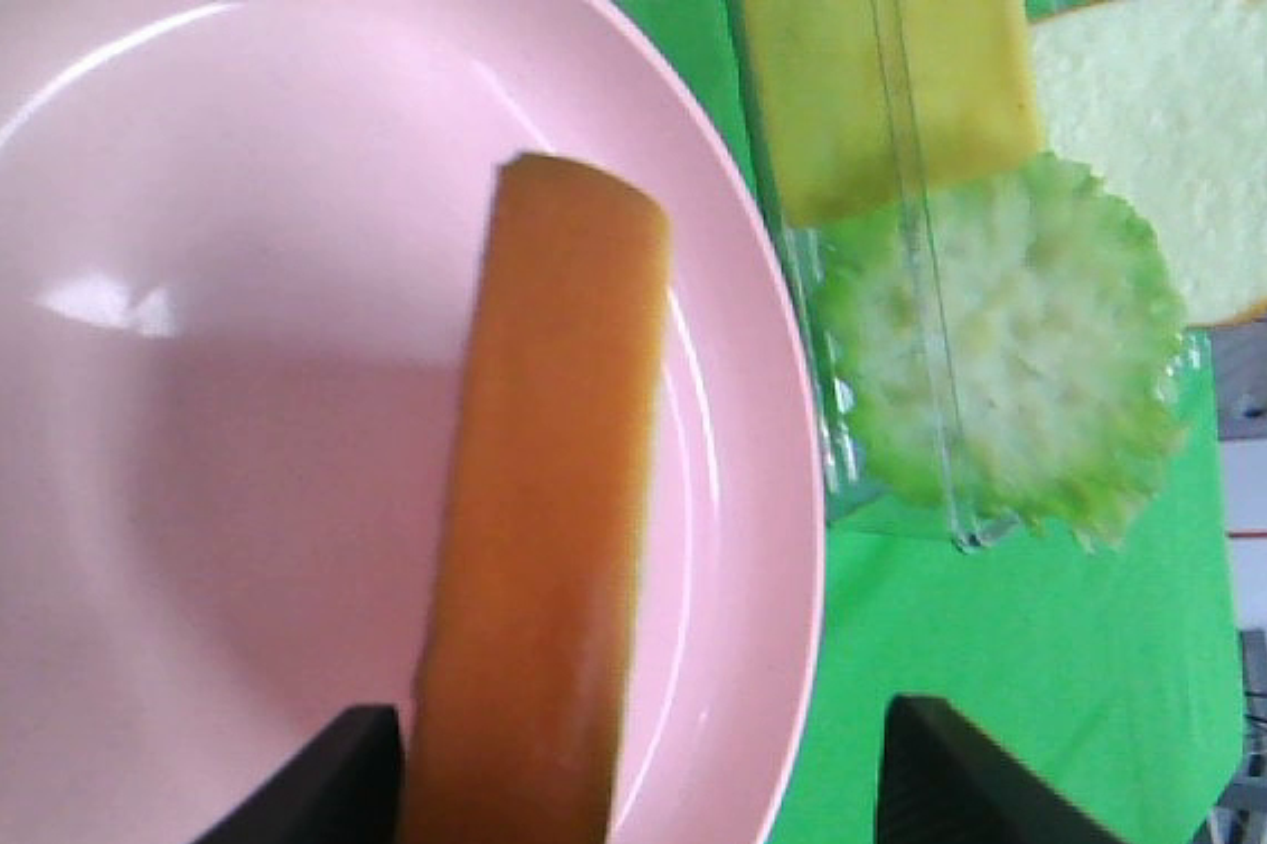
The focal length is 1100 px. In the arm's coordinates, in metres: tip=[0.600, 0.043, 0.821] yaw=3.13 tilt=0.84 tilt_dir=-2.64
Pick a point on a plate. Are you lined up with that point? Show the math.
Plate: at (207, 213)
Where the gripper would land if lowered vertically: (241, 675)
Gap right in the image ≈ -0.008 m
Gap up in the image ≈ 0.075 m
Image right, in the arm's axes = (cos(yaw), sin(yaw)) = (cos(3.13), sin(3.13)) = (-1.000, 0.012)
Image up, in the arm's axes = (-sin(yaw), cos(yaw)) = (-0.012, -1.000)
Move = gap right · image right + gap up · image up = -0.008 · (-1.000, 0.012) + 0.075 · (-0.012, -1.000) = (0.007, -0.075) m
Target = tip + move = (0.600, 0.043) + (0.007, -0.075) = (0.607, -0.032) m
Distance to move = √(0.007² + (-0.075)²) = 0.075 m
Lined up (within 0.02 m)? 0.075 ≥ 0.02, so no
